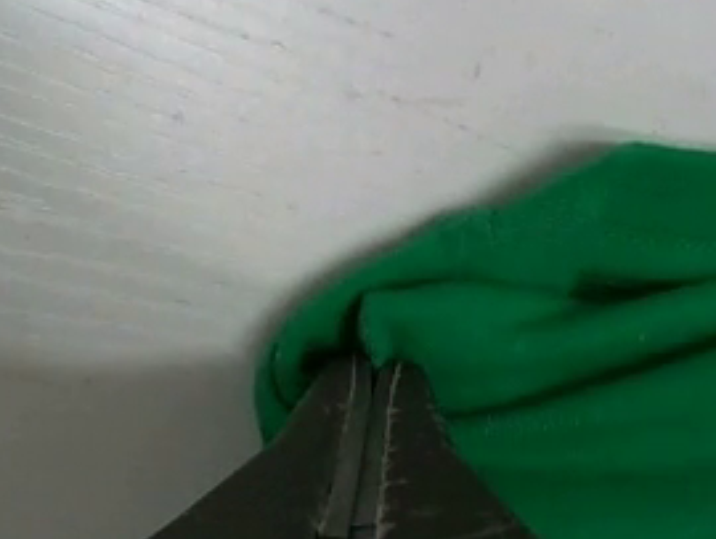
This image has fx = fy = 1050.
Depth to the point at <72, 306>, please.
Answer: Somewhere near 0.131 metres.
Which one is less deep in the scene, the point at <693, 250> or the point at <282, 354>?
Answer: The point at <282, 354> is in front.
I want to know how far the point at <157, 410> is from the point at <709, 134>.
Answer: Best guess: 0.097 metres.
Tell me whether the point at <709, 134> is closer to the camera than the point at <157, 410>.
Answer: No.
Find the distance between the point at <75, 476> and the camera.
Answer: That's 0.138 metres.
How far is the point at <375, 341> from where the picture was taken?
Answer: It's 0.145 metres away.
